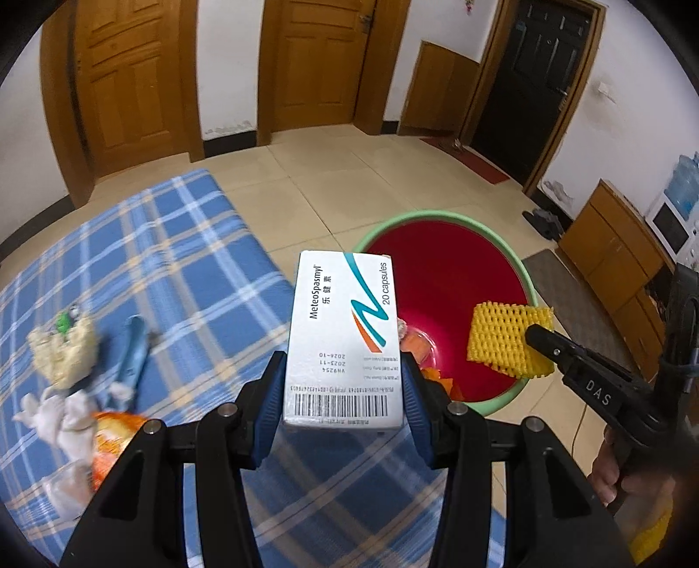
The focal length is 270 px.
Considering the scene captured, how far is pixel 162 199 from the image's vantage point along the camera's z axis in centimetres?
26.9

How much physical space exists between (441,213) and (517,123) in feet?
7.82

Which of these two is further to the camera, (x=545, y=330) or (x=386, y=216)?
(x=386, y=216)

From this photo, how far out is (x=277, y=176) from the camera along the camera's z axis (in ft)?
4.34

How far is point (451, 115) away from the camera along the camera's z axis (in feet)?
6.58

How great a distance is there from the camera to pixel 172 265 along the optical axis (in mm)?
211

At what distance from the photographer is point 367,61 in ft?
4.99

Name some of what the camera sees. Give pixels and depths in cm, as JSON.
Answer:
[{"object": "white cardboard medicine box", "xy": [344, 331], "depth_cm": 11.7}]

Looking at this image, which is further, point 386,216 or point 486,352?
point 386,216

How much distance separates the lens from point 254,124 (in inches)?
55.17

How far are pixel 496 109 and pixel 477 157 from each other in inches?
21.87

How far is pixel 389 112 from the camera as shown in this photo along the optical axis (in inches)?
70.62

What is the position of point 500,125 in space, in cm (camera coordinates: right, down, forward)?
(142.9, -152.1, 185.3)

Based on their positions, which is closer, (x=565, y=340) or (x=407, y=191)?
(x=565, y=340)

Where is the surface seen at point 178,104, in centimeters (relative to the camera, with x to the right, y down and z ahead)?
(-104.5, -115.5, 113.0)

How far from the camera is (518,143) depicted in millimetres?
1766

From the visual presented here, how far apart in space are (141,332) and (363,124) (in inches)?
88.53

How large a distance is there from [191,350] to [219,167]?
1530mm
